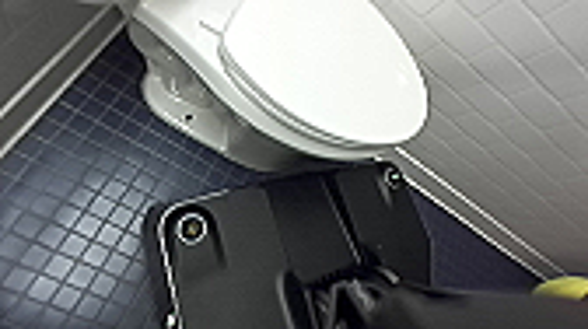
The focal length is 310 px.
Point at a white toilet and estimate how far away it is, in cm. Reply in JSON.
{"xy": [281, 78], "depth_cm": 52.8}
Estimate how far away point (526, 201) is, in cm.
115.5
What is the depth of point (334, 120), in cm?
56.3
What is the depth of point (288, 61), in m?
0.542
